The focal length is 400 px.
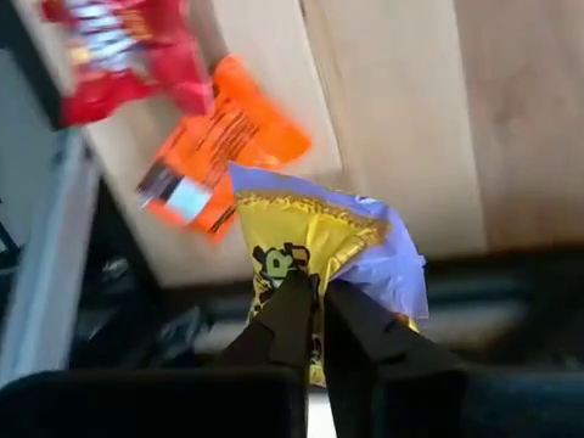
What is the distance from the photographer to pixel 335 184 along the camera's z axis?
0.183m

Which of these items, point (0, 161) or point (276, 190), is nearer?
point (276, 190)

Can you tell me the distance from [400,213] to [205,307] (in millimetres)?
117

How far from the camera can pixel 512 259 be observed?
17.1 centimetres

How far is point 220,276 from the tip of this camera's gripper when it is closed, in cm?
13.2

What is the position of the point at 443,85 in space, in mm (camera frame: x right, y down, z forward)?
(58, -51, 152)

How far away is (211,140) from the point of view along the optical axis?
17.5cm

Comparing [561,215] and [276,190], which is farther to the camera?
[561,215]

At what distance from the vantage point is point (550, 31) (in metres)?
0.136

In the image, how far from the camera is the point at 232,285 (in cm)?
22.7

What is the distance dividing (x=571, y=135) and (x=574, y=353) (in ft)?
0.256

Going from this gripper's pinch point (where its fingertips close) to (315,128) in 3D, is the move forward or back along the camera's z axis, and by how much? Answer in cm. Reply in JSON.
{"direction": "forward", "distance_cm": 6.4}

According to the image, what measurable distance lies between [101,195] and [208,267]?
0.075 metres

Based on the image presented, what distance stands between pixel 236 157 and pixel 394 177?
0.232 feet

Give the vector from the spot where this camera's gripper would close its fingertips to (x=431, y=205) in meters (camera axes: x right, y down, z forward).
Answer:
(0.054, -0.025, 0.066)

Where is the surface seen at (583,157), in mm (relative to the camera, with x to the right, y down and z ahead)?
(110, -23, 151)

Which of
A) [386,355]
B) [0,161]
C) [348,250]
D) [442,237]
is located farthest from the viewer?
[0,161]

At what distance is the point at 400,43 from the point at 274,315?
0.120 m

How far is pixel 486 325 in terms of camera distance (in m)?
0.179

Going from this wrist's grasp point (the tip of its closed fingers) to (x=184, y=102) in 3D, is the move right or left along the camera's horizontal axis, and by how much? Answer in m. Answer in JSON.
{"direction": "left", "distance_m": 0.052}

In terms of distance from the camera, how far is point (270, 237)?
0.103 metres

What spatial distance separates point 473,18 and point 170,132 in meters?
0.138

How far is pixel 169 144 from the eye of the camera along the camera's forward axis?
17.8 cm

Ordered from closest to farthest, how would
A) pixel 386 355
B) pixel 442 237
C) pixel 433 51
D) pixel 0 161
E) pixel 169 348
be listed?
pixel 386 355, pixel 433 51, pixel 442 237, pixel 169 348, pixel 0 161

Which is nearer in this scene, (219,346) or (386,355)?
(386,355)

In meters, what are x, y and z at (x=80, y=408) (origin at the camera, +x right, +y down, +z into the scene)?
(-0.019, 0.017, 0.035)

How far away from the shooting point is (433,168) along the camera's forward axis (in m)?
0.168
